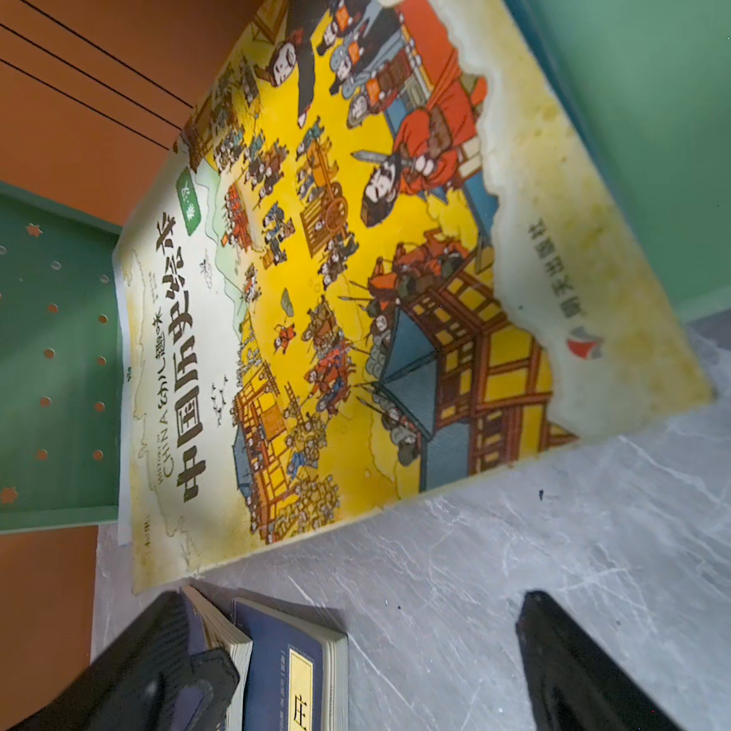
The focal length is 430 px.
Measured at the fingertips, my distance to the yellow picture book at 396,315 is 7.1 centimetres.
